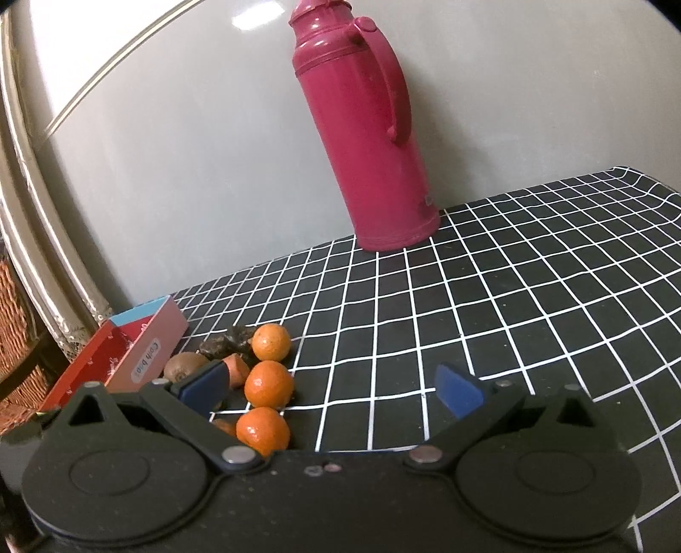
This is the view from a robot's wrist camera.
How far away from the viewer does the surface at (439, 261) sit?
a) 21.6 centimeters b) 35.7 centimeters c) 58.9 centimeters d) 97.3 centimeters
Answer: b)
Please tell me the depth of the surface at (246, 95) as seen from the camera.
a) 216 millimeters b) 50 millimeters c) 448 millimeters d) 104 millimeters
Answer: c)
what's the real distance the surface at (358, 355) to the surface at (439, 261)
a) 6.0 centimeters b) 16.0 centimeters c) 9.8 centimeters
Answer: b)
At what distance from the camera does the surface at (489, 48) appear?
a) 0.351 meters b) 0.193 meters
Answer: a)
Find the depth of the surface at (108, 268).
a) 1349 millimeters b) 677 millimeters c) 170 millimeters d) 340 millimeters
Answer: b)
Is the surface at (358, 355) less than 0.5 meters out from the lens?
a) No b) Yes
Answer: b)
